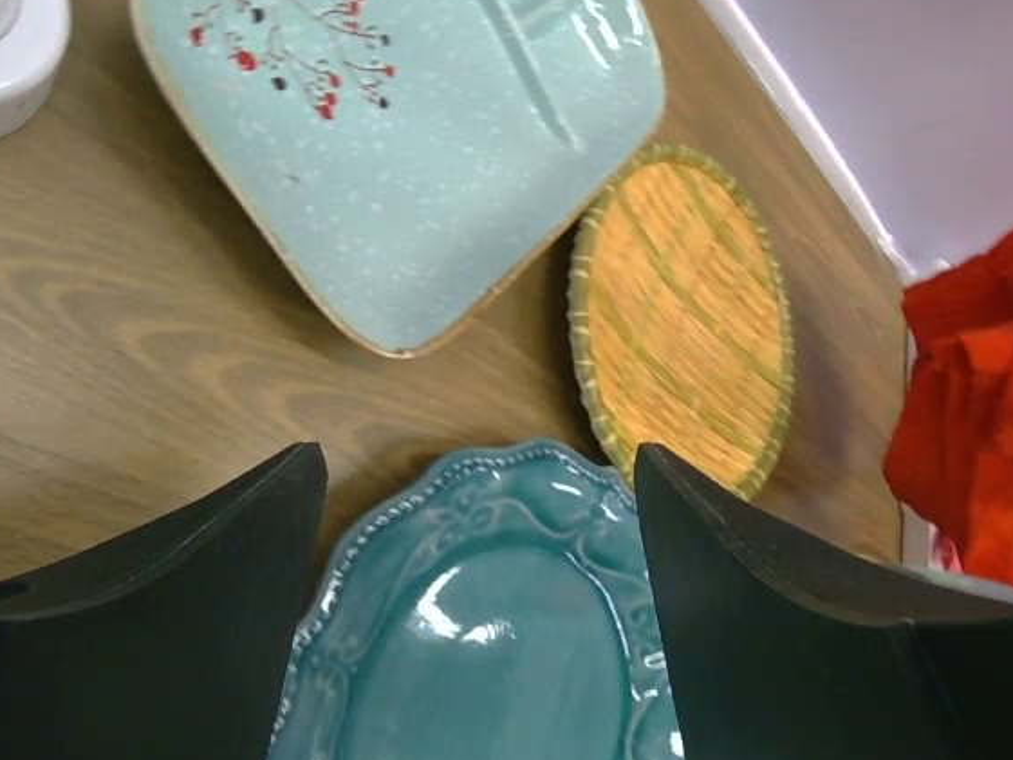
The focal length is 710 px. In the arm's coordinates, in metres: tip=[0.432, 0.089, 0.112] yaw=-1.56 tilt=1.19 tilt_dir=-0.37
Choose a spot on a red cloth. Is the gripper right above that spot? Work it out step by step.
Red cloth: at (985, 444)
Spot straight below the gripper: (283, 472)
Error right in the image ~ 0.297 m
Error up in the image ~ 0.014 m
Image right, in the arm's axes = (cos(yaw), sin(yaw)) = (cos(-1.56), sin(-1.56)) = (0.011, -1.000)
Image up, in the arm's axes = (-sin(yaw), cos(yaw)) = (1.000, 0.011)
Move = error right * image right + error up * image up = 0.297 * (0.011, -1.000) + 0.014 * (1.000, 0.011) = (0.017, -0.297) m
New position = tip + move = (0.432, 0.089) + (0.017, -0.297) = (0.449, -0.208) m
Length of the move = sqrt(0.017**2 + (-0.297)**2) = 0.297 m
Lined up (within 0.02 m)? 0.297 >= 0.02, so no
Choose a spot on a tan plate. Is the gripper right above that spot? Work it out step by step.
Tan plate: at (679, 315)
Spot straight below the gripper: (283, 472)
Error right in the image ~ 0.195 m
Error up in the image ~ 0.079 m
Image right, in the arm's axes = (cos(yaw), sin(yaw)) = (cos(-1.56), sin(-1.56)) = (0.011, -1.000)
Image up, in the arm's axes = (-sin(yaw), cos(yaw)) = (1.000, 0.011)
Move = error right * image right + error up * image up = 0.195 * (0.011, -1.000) + 0.079 * (1.000, 0.011) = (0.081, -0.194) m
New position = tip + move = (0.432, 0.089) + (0.081, -0.194) = (0.513, -0.105) m
Length of the move = sqrt(0.081**2 + (-0.194)**2) = 0.210 m
Lined up (within 0.02 m)? 0.210 >= 0.02, so no
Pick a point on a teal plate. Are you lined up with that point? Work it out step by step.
Teal plate: at (475, 658)
Spot straight below the gripper: (283, 472)
Error right in the image ~ 0.071 m
Error up in the image ~ -0.065 m
Image right, in the arm's axes = (cos(yaw), sin(yaw)) = (cos(-1.56), sin(-1.56)) = (0.011, -1.000)
Image up, in the arm's axes = (-sin(yaw), cos(yaw)) = (1.000, 0.011)
Move = error right * image right + error up * image up = 0.071 * (0.011, -1.000) + (-0.065) * (1.000, 0.011) = (-0.064, -0.072) m
New position = tip + move = (0.432, 0.089) + (-0.064, -0.072) = (0.368, 0.017) m
Length of the move = sqrt((-0.064)**2 + (-0.072)**2) = 0.096 m
Lined up (within 0.02 m)? 0.096 >= 0.02, so no
